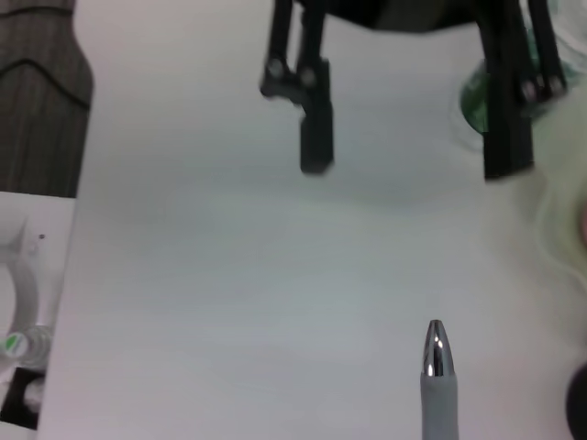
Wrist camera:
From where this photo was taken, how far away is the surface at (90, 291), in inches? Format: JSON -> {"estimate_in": 15.6}
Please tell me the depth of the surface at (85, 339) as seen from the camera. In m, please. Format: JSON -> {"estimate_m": 0.387}
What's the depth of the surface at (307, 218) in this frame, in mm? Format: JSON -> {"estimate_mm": 419}
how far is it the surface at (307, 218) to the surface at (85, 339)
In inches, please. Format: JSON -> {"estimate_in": 7.0}
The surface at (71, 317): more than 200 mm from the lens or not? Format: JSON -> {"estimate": true}
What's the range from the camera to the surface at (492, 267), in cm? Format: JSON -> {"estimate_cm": 42.0}
